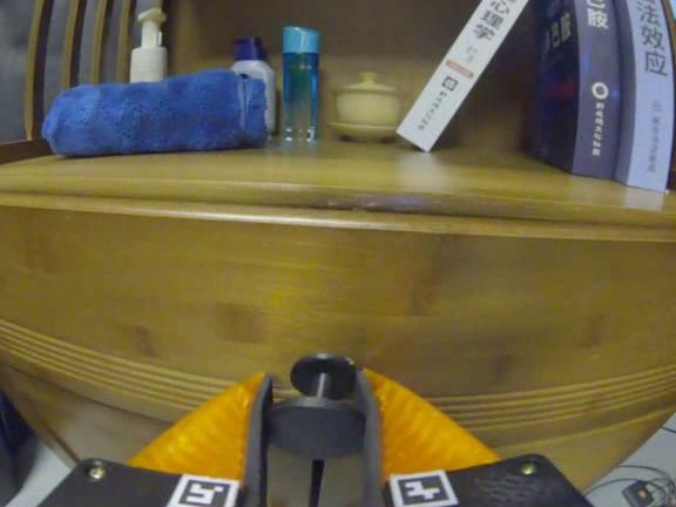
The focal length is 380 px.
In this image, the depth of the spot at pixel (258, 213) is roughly 13.8 centimetres.
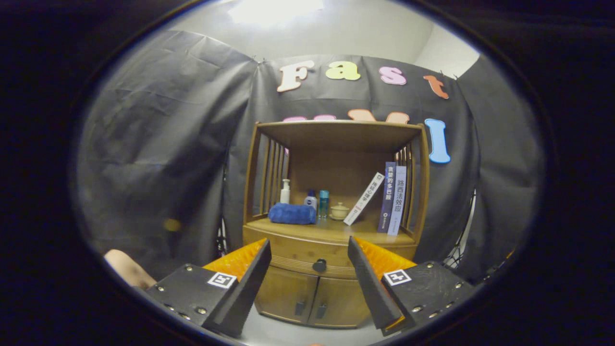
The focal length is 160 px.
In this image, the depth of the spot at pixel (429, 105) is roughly 71.6 centimetres.
